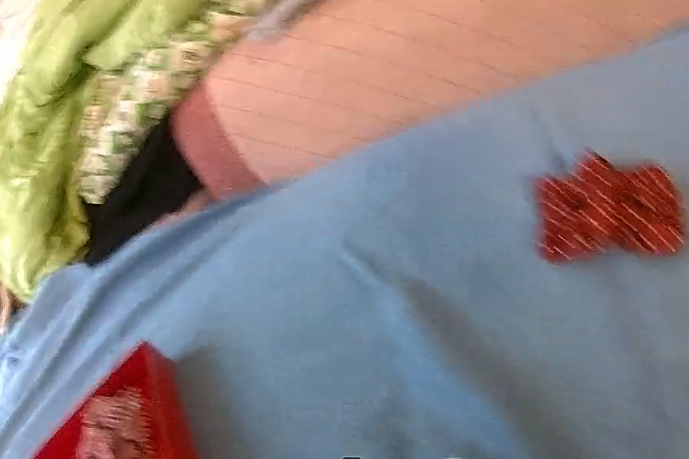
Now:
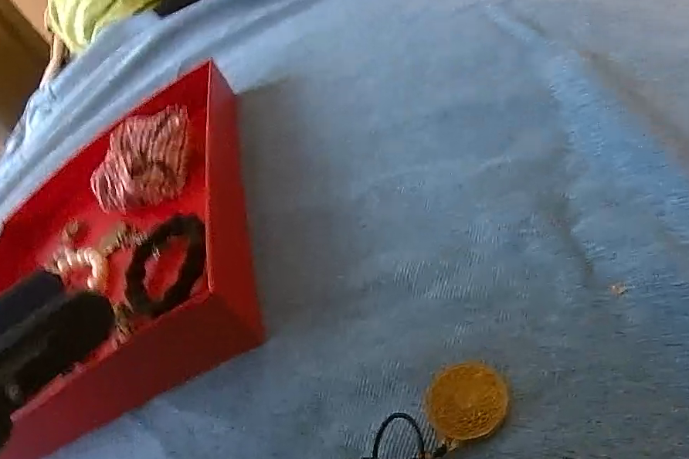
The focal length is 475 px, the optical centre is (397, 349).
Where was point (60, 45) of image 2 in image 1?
[8, 293]
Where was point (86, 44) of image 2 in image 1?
[31, 294]
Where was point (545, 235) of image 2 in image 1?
out of view
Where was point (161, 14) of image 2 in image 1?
[90, 264]
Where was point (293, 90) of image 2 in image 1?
[212, 355]
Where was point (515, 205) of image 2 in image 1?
[373, 447]
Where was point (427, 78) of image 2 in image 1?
[304, 339]
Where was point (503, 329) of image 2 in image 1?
out of view
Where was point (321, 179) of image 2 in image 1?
[249, 445]
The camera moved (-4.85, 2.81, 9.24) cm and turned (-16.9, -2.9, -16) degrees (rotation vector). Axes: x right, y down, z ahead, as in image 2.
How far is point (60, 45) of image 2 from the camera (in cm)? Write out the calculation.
In image 1: (8, 293)
Lens distortion: too large to triangulate
Depth ≈ 55.8 cm
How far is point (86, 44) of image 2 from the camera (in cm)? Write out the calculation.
In image 1: (31, 294)
Lens distortion: too large to triangulate
Depth ≈ 49.9 cm
